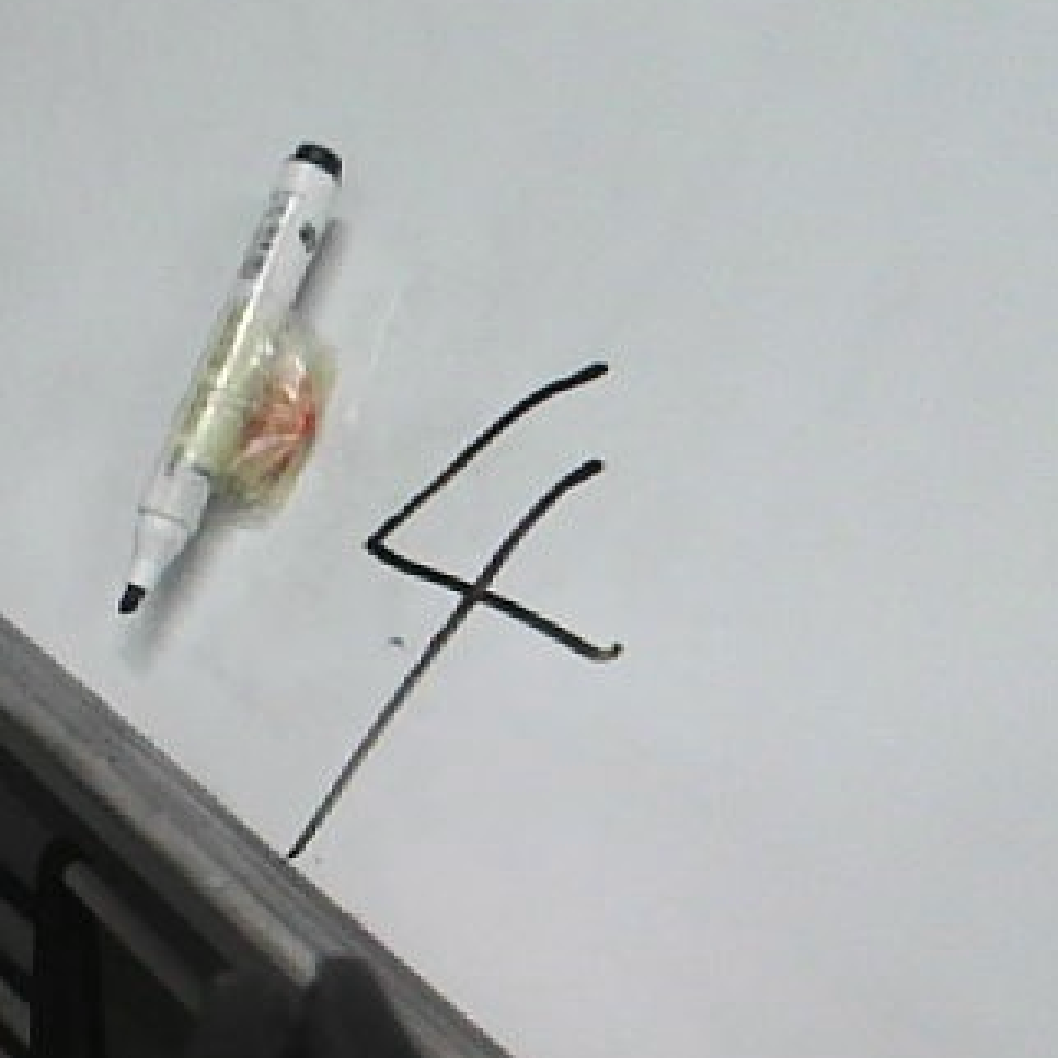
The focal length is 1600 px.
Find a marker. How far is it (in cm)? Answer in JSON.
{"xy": [211, 415], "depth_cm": 39.0}
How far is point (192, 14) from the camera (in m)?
0.49
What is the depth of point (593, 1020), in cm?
31.0
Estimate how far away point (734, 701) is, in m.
0.32
